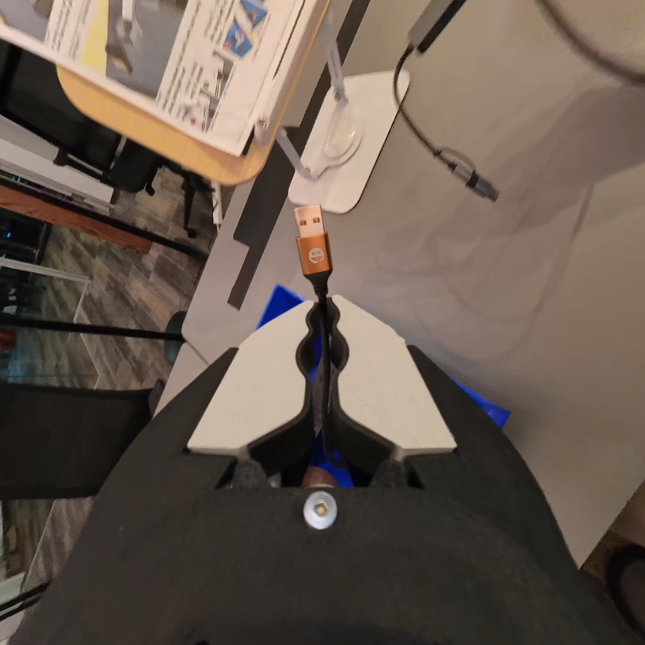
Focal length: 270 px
<question>I need to know which of the spot at pixel (252,545) and the spot at pixel (332,209) is farther from the camera. Use a full sentence.</question>
<answer>Comparing the spot at pixel (332,209) and the spot at pixel (252,545), the more distant object is the spot at pixel (332,209).</answer>
<question>What distance separates the spot at pixel (22,308) from the camera (m)? Use a full sentence.</question>
<answer>Measured from the camera, the spot at pixel (22,308) is 4.870 m away.</answer>
<question>Quick check: how far is the spot at pixel (441,286) from the spot at pixel (216,250) (m)? Use a full sentence.</question>
<answer>The segment joining the spot at pixel (441,286) and the spot at pixel (216,250) has a length of 0.522 m.</answer>
<question>the depth at the spot at pixel (216,250) (m)? Use a full sentence.</question>
<answer>The camera is separated from the spot at pixel (216,250) by 0.647 m.</answer>
<question>Depth estimate for the spot at pixel (203,332), please. [m] Tell me briefly.</question>
<answer>The depth of the spot at pixel (203,332) is 0.631 m.</answer>
